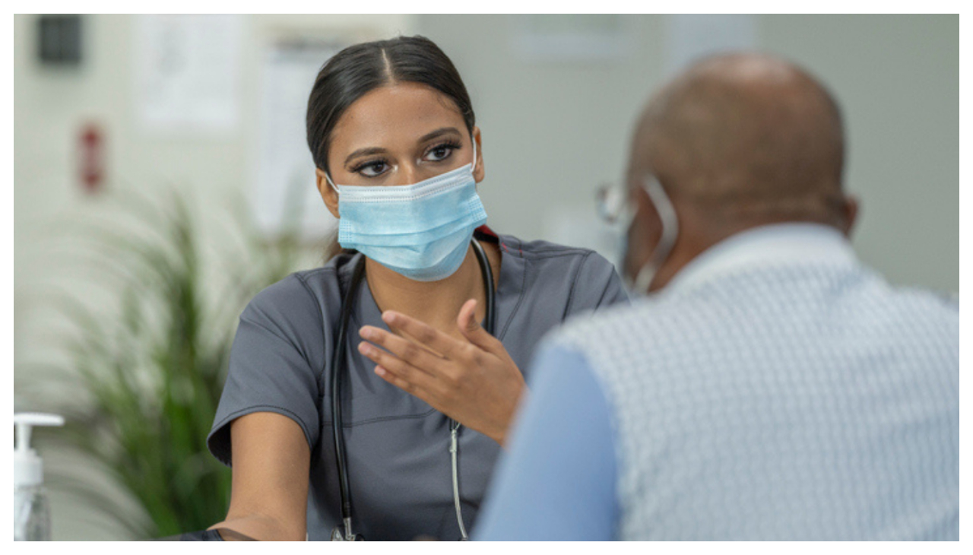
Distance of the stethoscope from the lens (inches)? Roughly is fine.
54 inches
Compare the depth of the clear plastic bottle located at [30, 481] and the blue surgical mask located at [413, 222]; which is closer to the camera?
the clear plastic bottle
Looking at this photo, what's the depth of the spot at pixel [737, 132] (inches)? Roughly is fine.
36 inches
